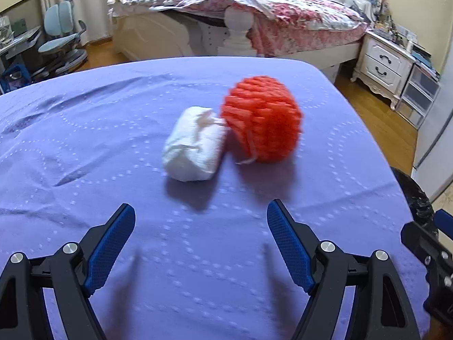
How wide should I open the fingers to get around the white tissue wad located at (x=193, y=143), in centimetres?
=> about 4.1 centimetres
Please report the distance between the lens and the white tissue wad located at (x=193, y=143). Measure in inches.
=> about 5.4 inches
